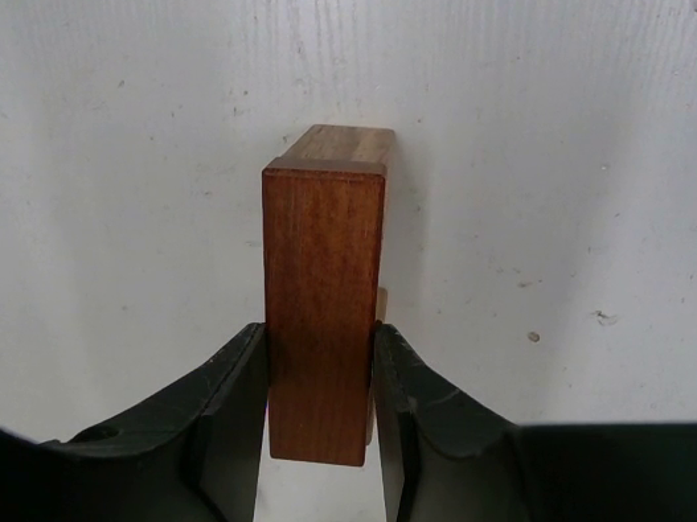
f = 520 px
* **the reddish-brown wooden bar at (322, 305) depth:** 13.3 cm.
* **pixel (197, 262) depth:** 21.5 cm.
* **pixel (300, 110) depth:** 18.6 cm.
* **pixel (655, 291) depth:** 19.9 cm.
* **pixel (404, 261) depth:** 20.5 cm.
